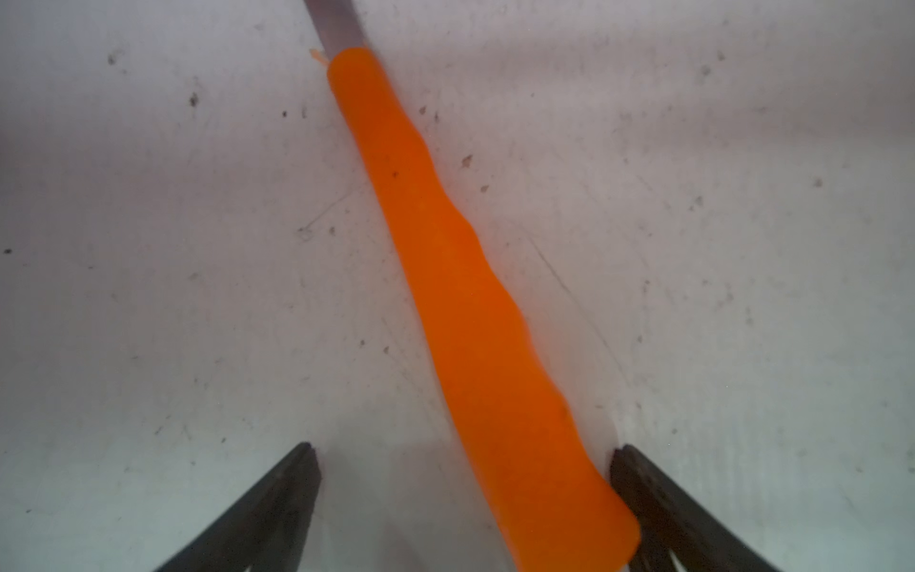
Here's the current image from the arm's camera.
Q1. In the image from the wrist camera, what shift lines the gripper up on the curved grey blade?
A1. 3.8 cm left, 11.1 cm up

Q2. How far must the end effector move forward until its tips are level with the curved grey blade?
A2. 5.9 cm

